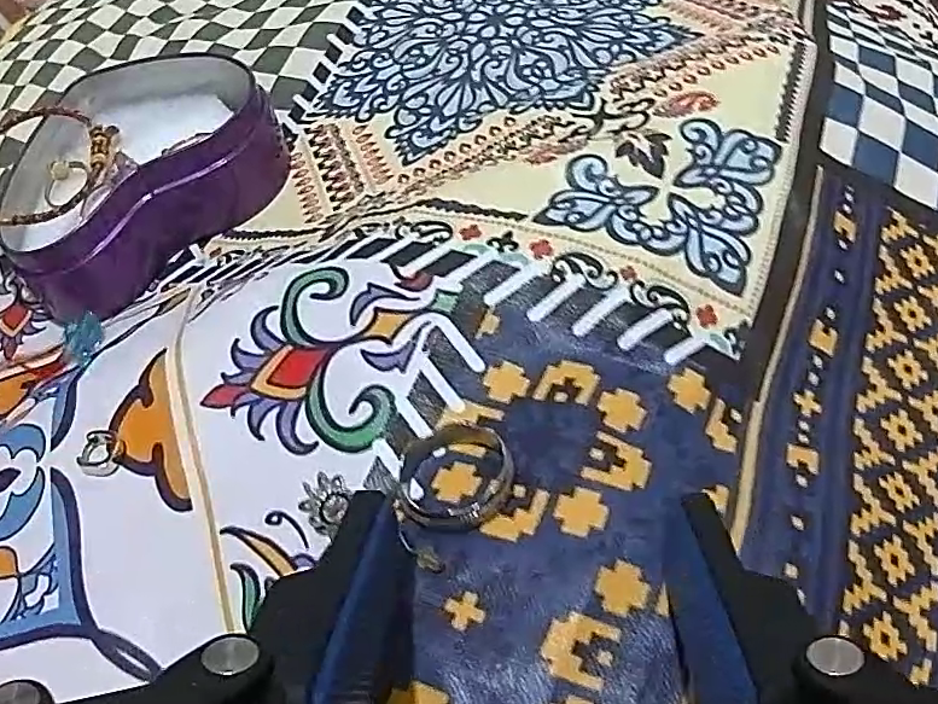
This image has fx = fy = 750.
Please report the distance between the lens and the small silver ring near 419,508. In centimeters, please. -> 13
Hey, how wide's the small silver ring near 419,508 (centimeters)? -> 2
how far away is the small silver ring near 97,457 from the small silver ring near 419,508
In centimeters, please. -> 7
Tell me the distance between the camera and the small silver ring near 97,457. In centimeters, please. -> 14
